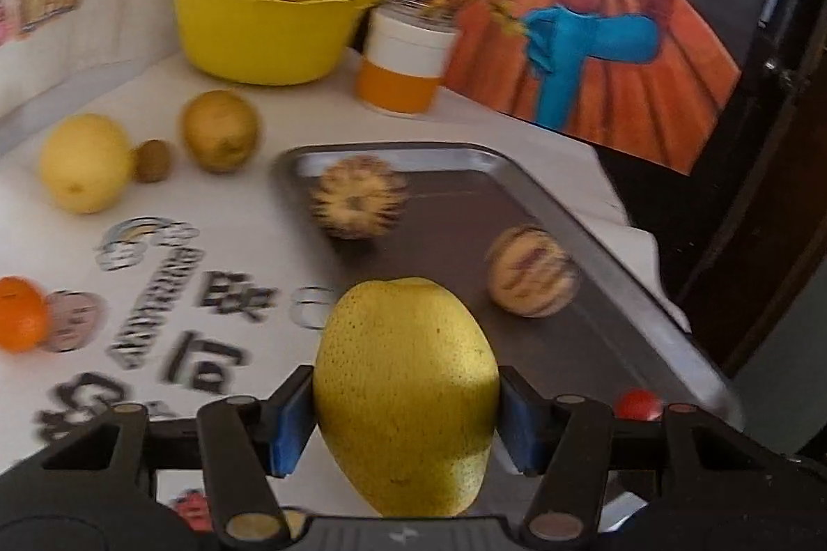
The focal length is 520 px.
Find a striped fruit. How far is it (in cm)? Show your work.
Location: (534, 279)
Opposite edges: (495, 241), (562, 308)
Size in the image = √((562 - 495)² + (308 - 241)²) = 95 px
Actual size ≈ 5.0 cm
Distance = focal length × actual size / size in the image = 520 × 5.0 / 95 = 27.4 cm
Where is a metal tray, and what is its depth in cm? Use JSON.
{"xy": [615, 339], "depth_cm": 28.4}
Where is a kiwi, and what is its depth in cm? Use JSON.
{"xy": [150, 157], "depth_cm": 28.4}
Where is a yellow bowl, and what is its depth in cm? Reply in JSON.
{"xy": [235, 37], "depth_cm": 38.6}
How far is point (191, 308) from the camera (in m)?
0.224
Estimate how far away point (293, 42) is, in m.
0.404
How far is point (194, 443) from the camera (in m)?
0.087
